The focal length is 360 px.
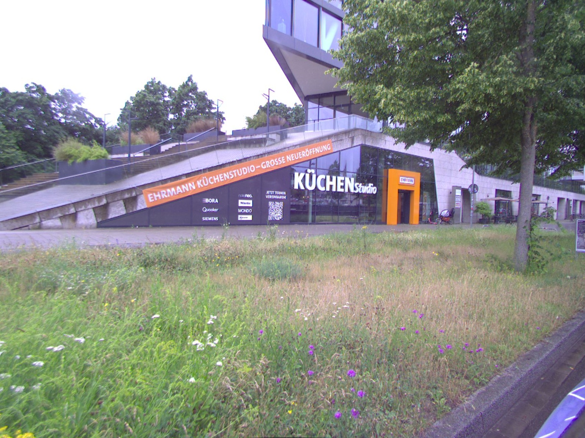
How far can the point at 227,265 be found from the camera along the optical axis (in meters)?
6.53

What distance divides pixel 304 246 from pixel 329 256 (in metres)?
0.86

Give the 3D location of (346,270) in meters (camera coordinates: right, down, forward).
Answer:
(1.00, 0.91, 6.72)

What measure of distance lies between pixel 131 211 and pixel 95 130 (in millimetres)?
33100

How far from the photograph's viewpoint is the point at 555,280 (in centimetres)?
658

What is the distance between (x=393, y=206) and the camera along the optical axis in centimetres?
2685

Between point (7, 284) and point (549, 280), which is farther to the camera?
point (549, 280)

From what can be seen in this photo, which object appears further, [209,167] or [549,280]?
[209,167]

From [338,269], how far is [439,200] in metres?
28.3

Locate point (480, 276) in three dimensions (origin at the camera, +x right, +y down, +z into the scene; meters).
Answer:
(3.29, 0.96, 6.40)

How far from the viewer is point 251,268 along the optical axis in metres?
6.08

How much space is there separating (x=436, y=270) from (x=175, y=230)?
11.2m

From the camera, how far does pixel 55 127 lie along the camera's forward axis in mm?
36832

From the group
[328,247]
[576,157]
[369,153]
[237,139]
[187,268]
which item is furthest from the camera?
[369,153]

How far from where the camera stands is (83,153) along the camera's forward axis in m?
18.5

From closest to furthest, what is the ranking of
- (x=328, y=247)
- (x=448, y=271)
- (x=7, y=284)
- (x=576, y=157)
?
(x=7, y=284)
(x=448, y=271)
(x=328, y=247)
(x=576, y=157)

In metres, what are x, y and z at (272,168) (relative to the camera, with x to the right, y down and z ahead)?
(-1.10, -2.70, 20.21)

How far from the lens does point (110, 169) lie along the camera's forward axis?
15.5 m

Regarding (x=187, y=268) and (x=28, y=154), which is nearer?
(x=187, y=268)

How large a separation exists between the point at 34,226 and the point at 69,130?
32.0 metres

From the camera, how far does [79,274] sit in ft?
15.2

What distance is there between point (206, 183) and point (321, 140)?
8139 millimetres

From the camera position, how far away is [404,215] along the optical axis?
29494 millimetres
